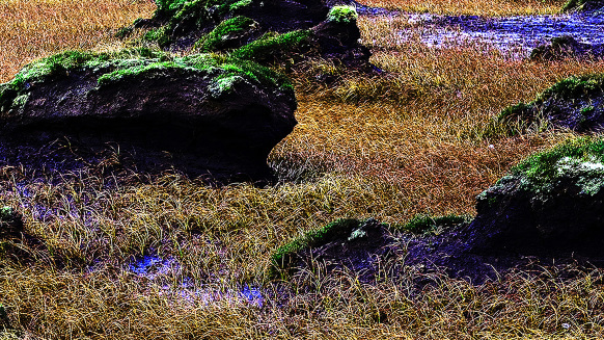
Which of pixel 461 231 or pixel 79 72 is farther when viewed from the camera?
pixel 79 72

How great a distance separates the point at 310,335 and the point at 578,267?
2241 mm

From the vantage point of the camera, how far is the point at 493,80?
12.4 m

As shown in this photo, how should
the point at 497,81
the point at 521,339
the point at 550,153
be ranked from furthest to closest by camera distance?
the point at 497,81 > the point at 550,153 > the point at 521,339

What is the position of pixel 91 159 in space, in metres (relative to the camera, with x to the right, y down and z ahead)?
(-2.36, -0.11, 8.48)

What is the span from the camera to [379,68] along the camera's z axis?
530 inches

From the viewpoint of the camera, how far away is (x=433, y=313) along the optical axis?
545 cm

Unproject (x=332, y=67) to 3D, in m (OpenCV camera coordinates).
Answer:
(0.53, -1.77, 12.83)

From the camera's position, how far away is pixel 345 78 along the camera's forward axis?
1256 centimetres

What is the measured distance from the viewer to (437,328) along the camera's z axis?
523cm

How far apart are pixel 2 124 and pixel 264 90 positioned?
3.13 meters

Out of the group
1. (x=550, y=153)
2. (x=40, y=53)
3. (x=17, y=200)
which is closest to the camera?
(x=550, y=153)

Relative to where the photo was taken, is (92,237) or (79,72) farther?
(79,72)

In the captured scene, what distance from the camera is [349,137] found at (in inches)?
390

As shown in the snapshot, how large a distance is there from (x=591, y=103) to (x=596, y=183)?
539cm

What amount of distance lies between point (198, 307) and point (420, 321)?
1.65 m

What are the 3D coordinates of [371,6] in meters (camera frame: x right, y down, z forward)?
(2.04, -4.78, 21.86)

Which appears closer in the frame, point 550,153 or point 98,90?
point 550,153

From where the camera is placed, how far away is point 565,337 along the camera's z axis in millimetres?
5019

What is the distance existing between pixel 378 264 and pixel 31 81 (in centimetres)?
517

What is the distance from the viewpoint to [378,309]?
551 centimetres

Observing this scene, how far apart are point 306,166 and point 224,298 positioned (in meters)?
3.25

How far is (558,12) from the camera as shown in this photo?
67.4 feet
